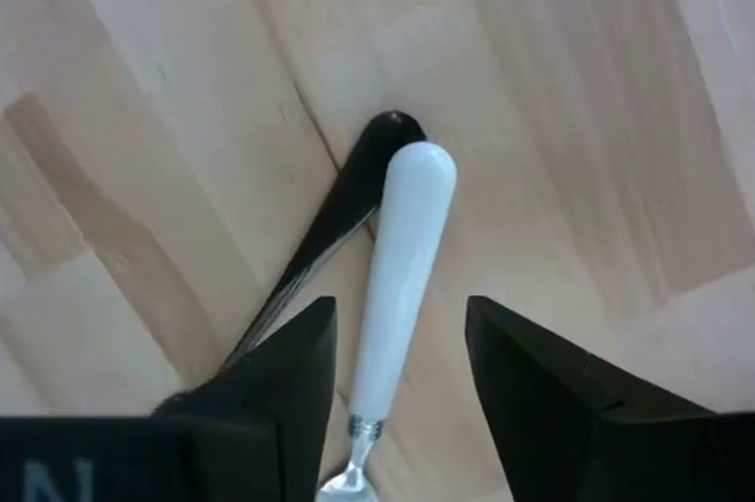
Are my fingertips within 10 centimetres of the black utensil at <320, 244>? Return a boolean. true
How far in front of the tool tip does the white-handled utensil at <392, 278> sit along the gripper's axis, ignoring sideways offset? 2 centimetres in the pointing direction.
